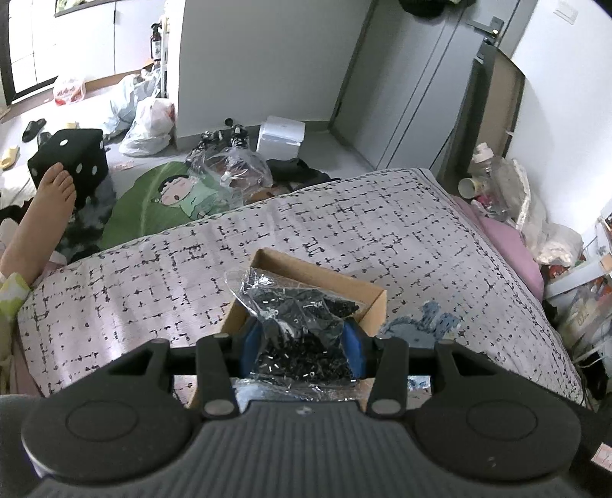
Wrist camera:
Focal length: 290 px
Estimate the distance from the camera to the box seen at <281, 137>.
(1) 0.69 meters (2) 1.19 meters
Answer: (2) 1.19 meters
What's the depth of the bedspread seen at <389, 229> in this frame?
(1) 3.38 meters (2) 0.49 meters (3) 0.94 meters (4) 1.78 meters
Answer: (2) 0.49 meters
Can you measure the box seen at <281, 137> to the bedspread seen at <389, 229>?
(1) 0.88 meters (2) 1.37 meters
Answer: (1) 0.88 meters
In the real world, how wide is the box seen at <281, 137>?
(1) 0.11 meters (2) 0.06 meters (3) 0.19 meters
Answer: (3) 0.19 meters
